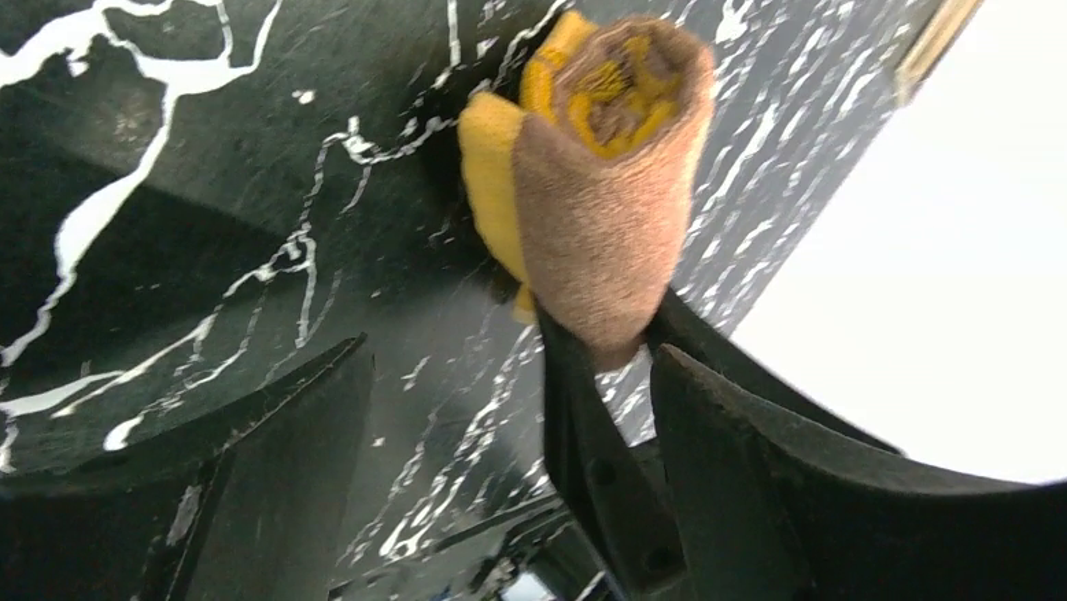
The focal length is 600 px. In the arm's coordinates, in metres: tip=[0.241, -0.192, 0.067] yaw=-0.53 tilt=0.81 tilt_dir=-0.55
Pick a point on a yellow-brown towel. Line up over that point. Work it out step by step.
Yellow-brown towel: at (580, 161)
Spot straight below the gripper: (383, 249)
Gap right in the image ~ 0.032 m
Gap up in the image ~ 0.038 m
Image right, in the arm's axes = (cos(yaw), sin(yaw)) = (cos(-0.53), sin(-0.53)) = (0.863, -0.506)
Image up, in the arm's axes = (-sin(yaw), cos(yaw)) = (0.506, 0.863)
Move = gap right * image right + gap up * image up = 0.032 * (0.863, -0.506) + 0.038 * (0.506, 0.863) = (0.047, 0.017) m
New position = tip + move = (0.241, -0.192) + (0.047, 0.017) = (0.288, -0.175) m
Distance to move = sqrt(0.047**2 + 0.017**2) = 0.050 m
Lined up before the move (within 0.02 m)? 0.050 >= 0.02, so no
